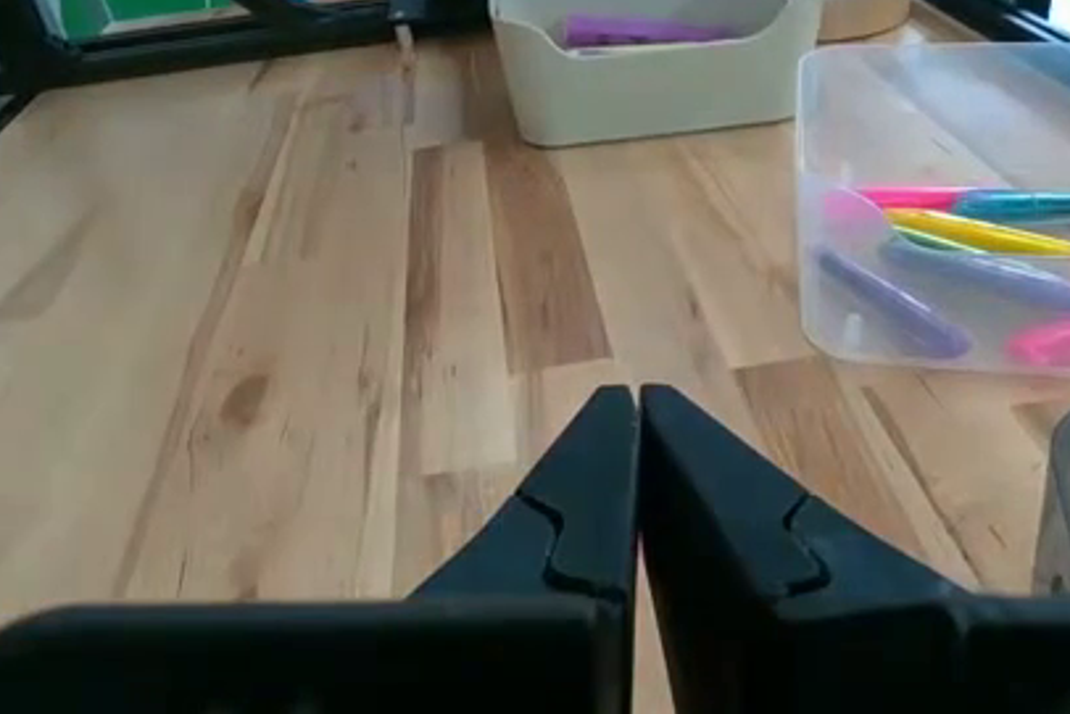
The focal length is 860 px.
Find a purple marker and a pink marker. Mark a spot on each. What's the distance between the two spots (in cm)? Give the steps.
Purple marker: at (929, 335), depth ≈ 32.5 cm
Pink marker: at (1052, 346), depth ≈ 31.4 cm
Difference in the image plane ≈ 4.1 cm
Depth difference = 32.5 − 31.4 = 1.1 cm
Straight-line distance = √(difference in the image plane² + depth difference²) = √(4.1² + 1.1²) = 4.2 cm
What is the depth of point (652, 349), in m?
0.355
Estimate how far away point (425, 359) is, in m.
0.363
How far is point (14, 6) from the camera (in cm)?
66.6
